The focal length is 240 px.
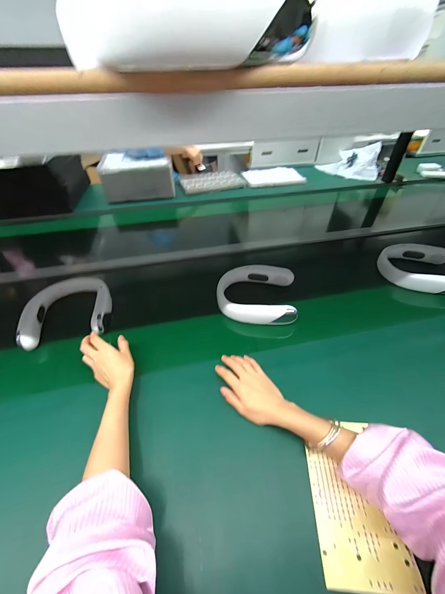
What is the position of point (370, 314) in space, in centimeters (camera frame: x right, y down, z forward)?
(40.2, 4.8, 64.7)

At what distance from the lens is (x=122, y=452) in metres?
0.354

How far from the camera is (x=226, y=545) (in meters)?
0.314

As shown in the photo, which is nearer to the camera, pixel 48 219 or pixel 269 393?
pixel 269 393

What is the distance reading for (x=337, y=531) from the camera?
322 millimetres

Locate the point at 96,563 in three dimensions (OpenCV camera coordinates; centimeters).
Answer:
(-11.7, 24.6, 22.1)

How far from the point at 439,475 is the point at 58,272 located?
1.520 metres

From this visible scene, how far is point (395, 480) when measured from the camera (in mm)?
291

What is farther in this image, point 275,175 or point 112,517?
point 275,175

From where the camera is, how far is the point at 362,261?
1.480m

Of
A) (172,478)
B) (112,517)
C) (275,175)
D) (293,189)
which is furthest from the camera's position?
(293,189)

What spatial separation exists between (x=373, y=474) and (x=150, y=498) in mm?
310

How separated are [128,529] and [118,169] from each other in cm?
120.3

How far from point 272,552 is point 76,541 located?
238mm

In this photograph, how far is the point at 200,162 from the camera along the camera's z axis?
4.171 ft

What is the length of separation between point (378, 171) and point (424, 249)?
0.777 meters

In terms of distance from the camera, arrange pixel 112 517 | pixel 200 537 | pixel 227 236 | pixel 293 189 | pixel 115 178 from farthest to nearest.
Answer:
pixel 227 236
pixel 293 189
pixel 115 178
pixel 200 537
pixel 112 517

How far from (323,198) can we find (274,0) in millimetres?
1658

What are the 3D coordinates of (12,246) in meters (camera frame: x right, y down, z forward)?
(-1.019, -0.245, 1.155)

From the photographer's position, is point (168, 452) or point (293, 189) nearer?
point (168, 452)

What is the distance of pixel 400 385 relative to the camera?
57.0 centimetres

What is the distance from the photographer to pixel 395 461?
0.300 m

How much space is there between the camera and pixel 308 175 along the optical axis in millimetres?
1521
